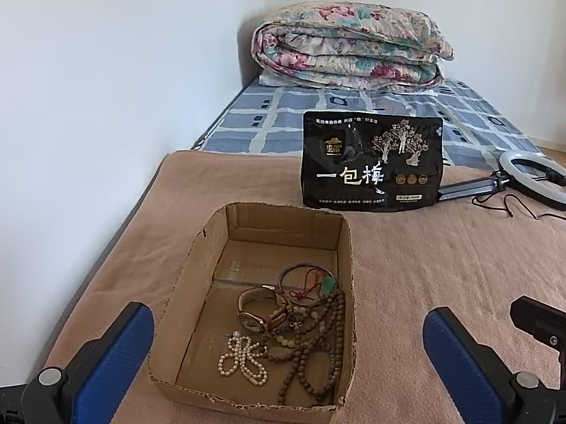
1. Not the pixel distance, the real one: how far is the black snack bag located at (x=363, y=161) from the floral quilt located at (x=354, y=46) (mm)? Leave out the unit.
766
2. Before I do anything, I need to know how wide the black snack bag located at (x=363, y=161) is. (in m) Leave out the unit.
0.157
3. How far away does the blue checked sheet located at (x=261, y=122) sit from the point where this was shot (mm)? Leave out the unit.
889
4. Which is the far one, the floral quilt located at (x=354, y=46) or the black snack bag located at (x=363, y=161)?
floral quilt
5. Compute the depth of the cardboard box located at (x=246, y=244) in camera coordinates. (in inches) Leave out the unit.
18.0
